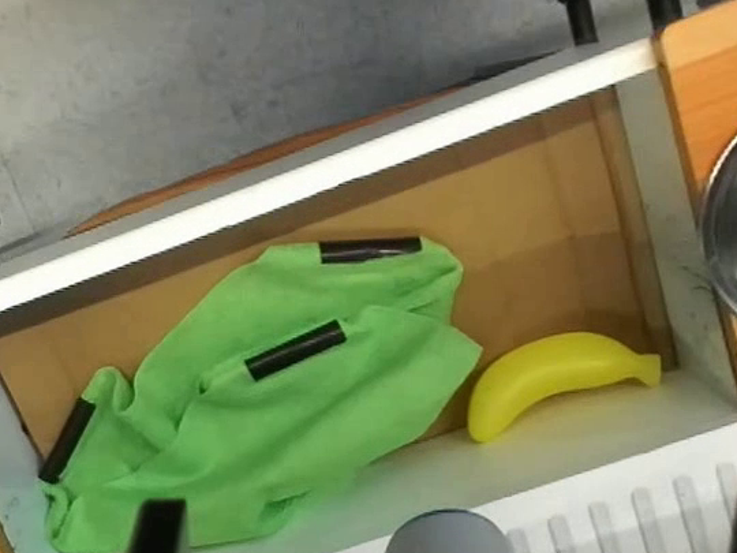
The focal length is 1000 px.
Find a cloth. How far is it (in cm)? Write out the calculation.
Pixel: (224, 438)
Edges: (50, 534), (460, 266)
Size in pixels = √((460 − 50)² + (534 − 266)²) = 490 px
True size ≈ 25.3 cm
Depth = focal length × true size / size in pixels = 1000 × 25.3 / 490 = 51.6 cm
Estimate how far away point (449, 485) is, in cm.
47.5
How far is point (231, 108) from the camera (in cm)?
94.2
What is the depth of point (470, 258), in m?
0.500
